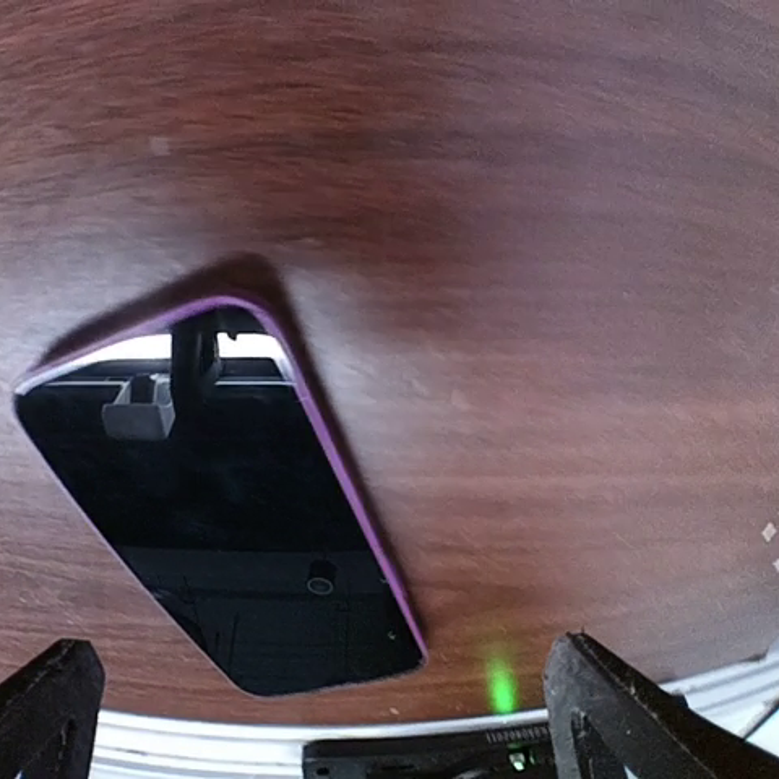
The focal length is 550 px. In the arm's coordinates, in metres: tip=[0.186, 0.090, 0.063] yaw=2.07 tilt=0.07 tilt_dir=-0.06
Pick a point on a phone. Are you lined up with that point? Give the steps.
Phone: pixel (184, 430)
Spot straight below the gripper: (328, 496)
Offset right in the image ≈ -0.035 m
Offset up in the image ≈ 0.021 m
Image right, in the arm's axes = (cos(yaw), sin(yaw)) = (cos(2.07), sin(2.07)) = (-0.479, 0.878)
Image up, in the arm's axes = (-sin(yaw), cos(yaw)) = (-0.878, -0.479)
Move = offset right × image right + offset up × image up = -0.035 × (-0.479, 0.878) + 0.021 × (-0.878, -0.479) = (-0.002, -0.041) m
New position = tip + move = (0.186, 0.090) + (-0.002, -0.041) = (0.184, 0.049) m
Length of the move = √((-0.002)² + (-0.041)²) = 0.041 m
Lined up (within 0.02 m)? 0.041 ≥ 0.02, so no
